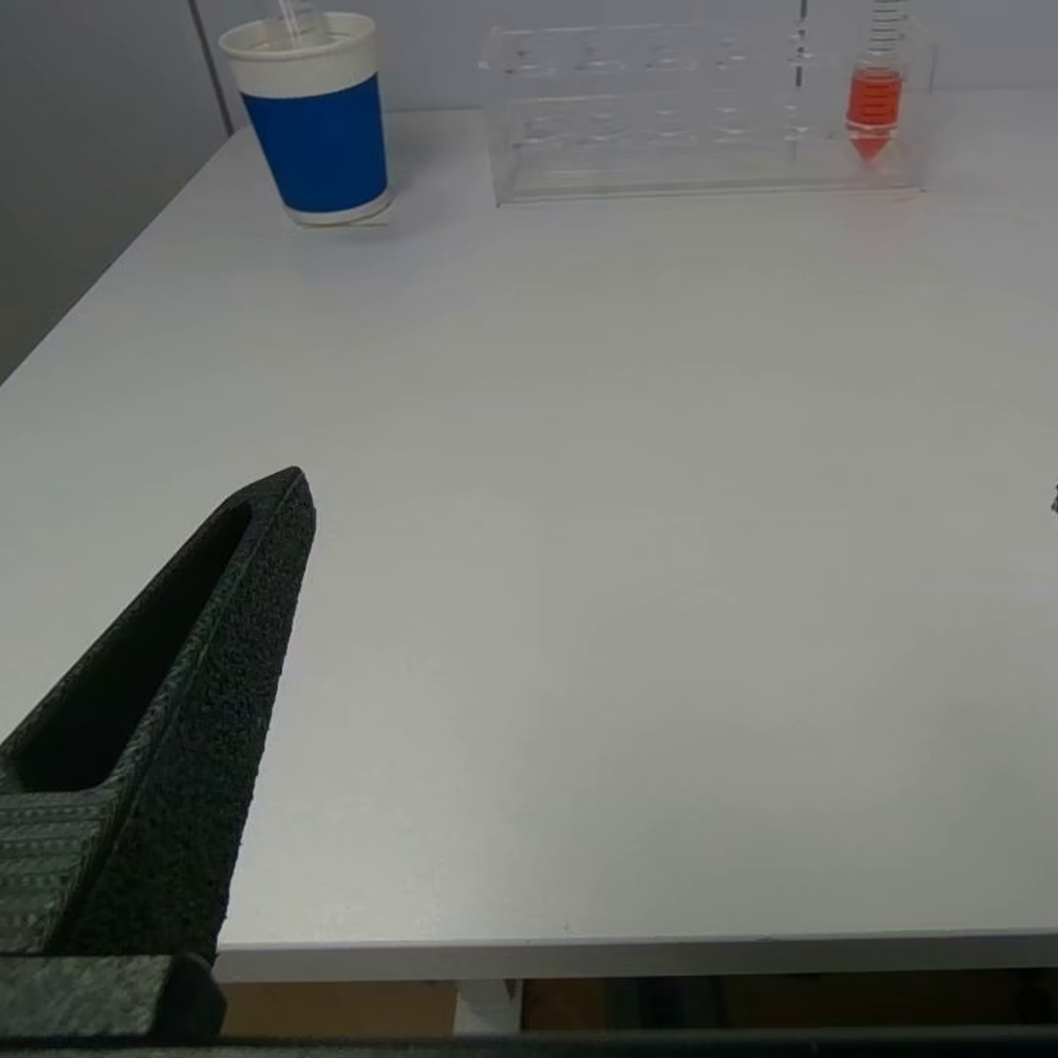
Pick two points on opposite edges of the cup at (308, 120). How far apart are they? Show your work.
True span ≈ 6.5 cm
Opposite edges: (256, 130), (379, 107)
Span in pixels = sqrt((379 - 256)^2 + (130 - 107)^2) = 125 px
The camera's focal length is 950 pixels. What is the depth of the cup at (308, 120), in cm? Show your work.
Distance from the camera = focal length * true span / span in pixels = 950 * 6.5 / 125 = 49.4 cm
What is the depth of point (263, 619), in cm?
10.5
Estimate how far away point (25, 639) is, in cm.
30.1
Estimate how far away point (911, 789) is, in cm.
24.5
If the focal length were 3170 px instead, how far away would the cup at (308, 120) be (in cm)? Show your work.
Distance from the camera = focal length * true span / span in pixels = 3170 * 6.5 / 125 = 164.8 cm
